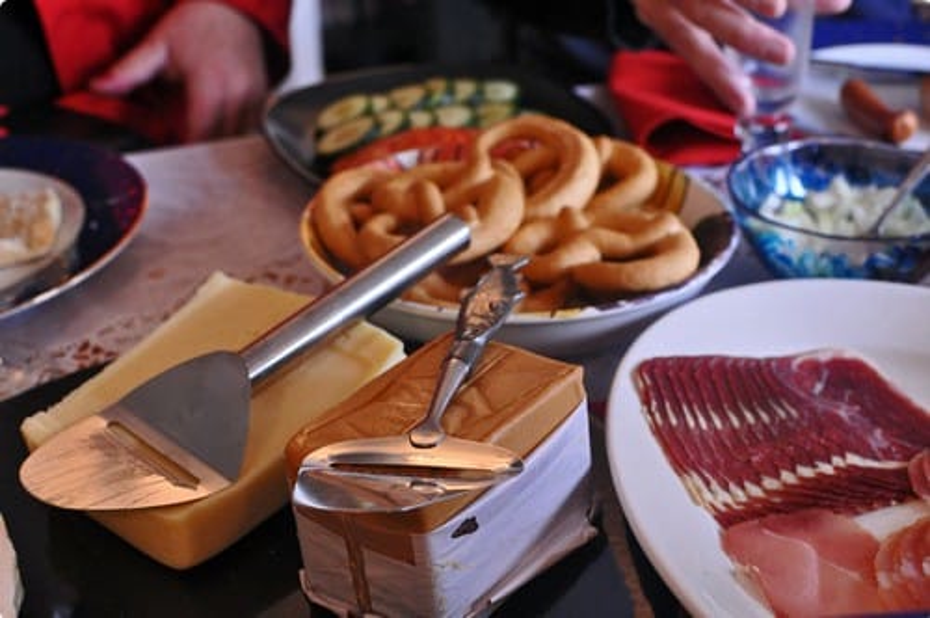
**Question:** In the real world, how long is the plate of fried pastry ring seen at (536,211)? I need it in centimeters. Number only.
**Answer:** 24.2

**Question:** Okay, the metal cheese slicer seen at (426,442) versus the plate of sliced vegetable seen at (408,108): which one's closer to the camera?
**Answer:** metal cheese slicer

